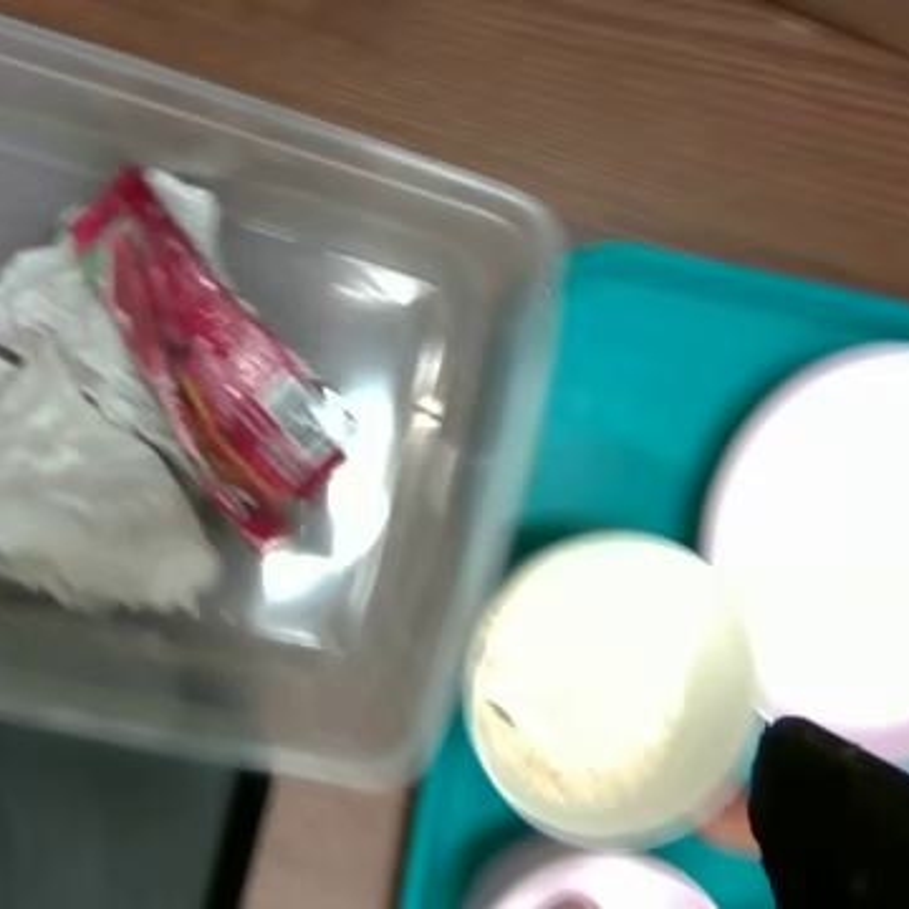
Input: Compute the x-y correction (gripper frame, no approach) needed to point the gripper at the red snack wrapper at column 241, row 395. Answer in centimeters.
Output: 4.5 cm to the left, then 4.0 cm down
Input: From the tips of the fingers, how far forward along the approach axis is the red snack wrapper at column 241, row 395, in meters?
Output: ~0.209 m
